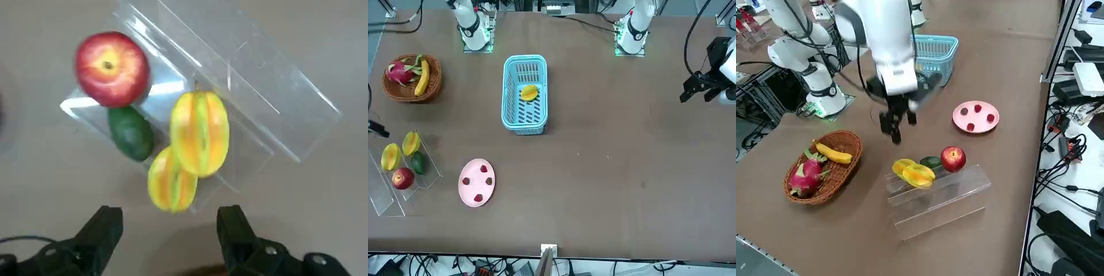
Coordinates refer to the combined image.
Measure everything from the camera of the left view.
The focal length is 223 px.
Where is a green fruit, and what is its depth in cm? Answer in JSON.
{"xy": [132, 131], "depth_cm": 30.7}
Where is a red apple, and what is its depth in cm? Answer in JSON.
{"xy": [112, 69], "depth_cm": 22.0}
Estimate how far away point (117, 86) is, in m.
0.22
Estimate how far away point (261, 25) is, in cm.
37.6
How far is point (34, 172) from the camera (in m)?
0.39
